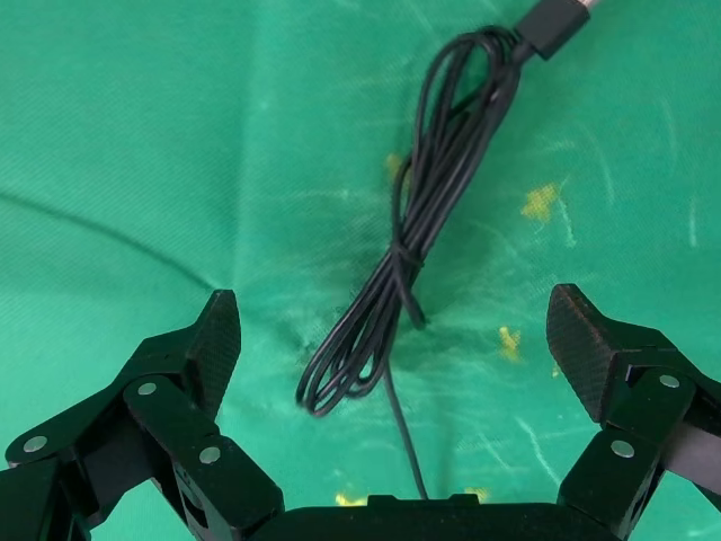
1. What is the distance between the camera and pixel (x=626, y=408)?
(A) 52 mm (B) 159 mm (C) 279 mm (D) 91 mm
D
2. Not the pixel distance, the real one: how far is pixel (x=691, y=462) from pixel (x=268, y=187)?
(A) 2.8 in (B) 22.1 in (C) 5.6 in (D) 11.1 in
C
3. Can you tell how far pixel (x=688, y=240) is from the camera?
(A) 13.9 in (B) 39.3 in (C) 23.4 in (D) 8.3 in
D
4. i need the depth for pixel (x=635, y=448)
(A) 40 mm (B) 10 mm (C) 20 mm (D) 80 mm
D
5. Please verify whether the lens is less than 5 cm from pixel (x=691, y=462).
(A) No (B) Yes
A
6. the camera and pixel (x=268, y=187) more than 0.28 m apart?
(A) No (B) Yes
A
